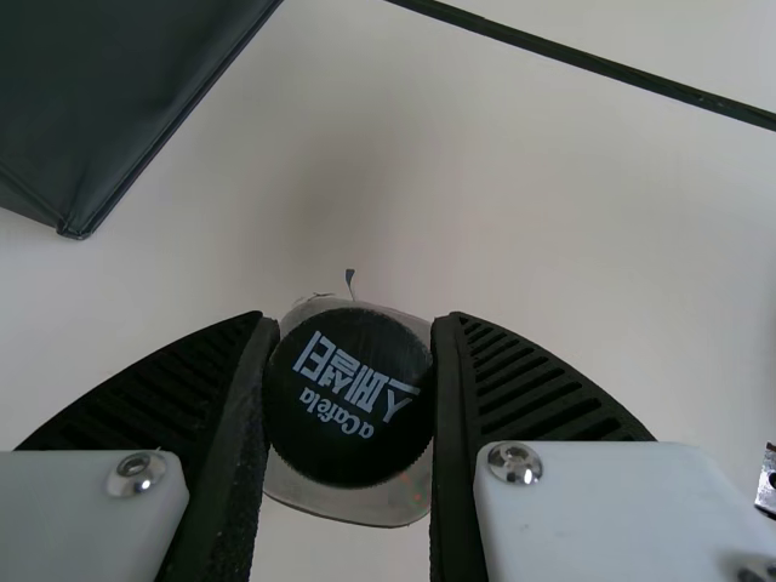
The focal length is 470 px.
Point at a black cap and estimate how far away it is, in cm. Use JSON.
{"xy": [348, 387], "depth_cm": 10.2}
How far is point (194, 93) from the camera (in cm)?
34.6
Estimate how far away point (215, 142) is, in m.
0.334
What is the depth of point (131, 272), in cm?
29.9
